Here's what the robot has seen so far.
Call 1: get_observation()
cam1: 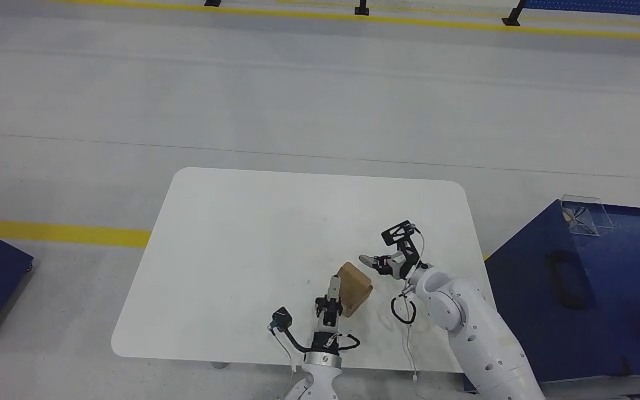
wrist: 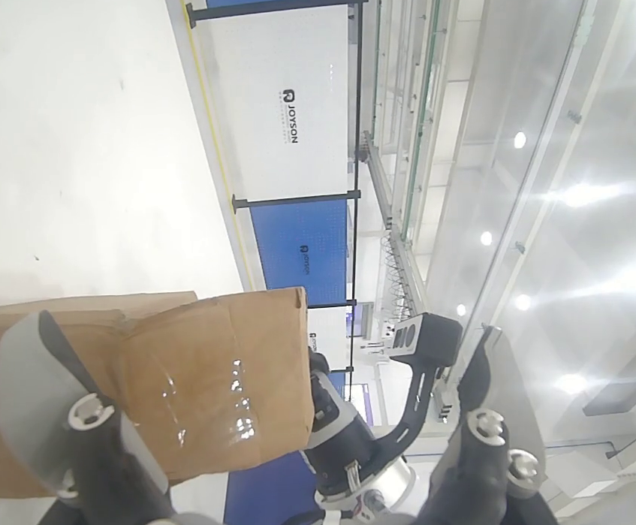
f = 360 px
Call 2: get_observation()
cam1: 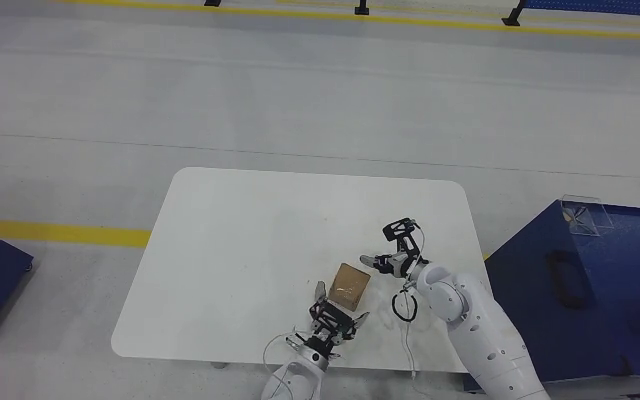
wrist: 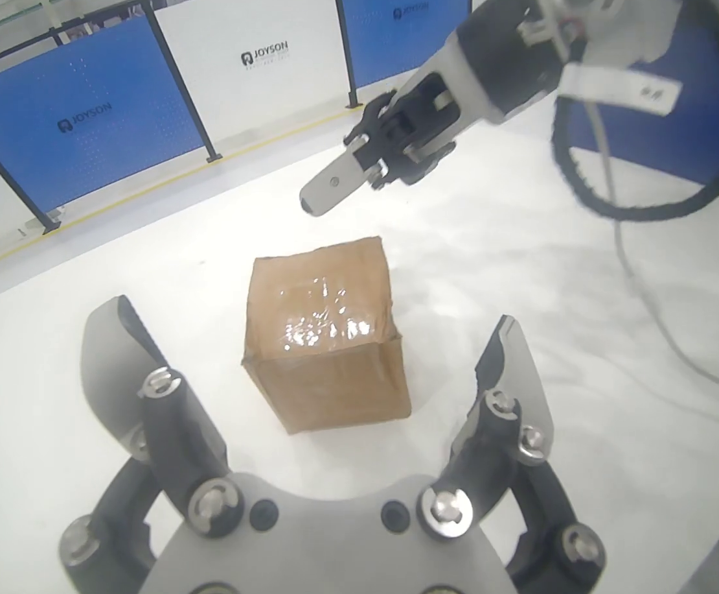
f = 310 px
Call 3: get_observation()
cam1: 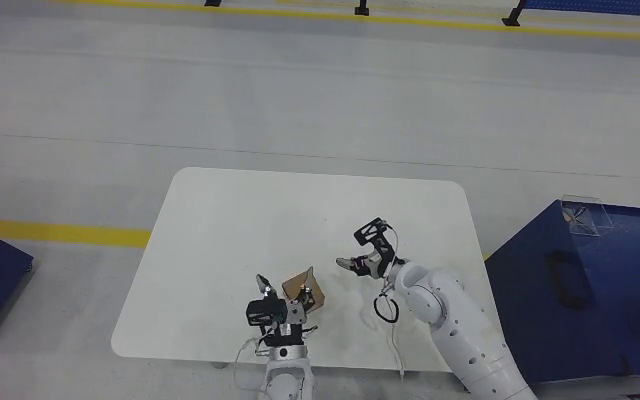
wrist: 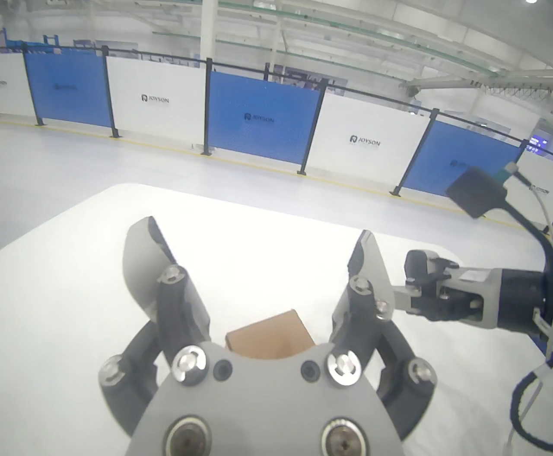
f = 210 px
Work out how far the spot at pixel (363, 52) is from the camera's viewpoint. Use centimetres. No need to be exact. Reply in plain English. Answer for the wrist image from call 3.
The image puts the spot at pixel (363, 52) at a depth of 419cm.
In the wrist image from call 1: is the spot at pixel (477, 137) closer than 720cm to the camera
yes
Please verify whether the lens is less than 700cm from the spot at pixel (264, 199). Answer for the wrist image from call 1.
yes
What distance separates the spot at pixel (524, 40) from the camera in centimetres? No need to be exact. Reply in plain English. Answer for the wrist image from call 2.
The spot at pixel (524, 40) lies at roughly 14cm from the camera.
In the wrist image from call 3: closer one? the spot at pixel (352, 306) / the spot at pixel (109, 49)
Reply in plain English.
Comparing how far the spot at pixel (352, 306) and the spot at pixel (109, 49) are from the camera, the nearer is the spot at pixel (352, 306).
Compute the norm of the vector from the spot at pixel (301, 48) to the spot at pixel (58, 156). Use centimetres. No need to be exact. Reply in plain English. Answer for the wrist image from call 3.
From the spot at pixel (301, 48) to the spot at pixel (58, 156) it is 473cm.
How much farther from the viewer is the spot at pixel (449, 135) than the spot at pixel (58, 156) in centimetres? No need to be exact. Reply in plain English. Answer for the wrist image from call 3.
The depth offset of the spot at pixel (449, 135) relative to the spot at pixel (58, 156) is 35cm.
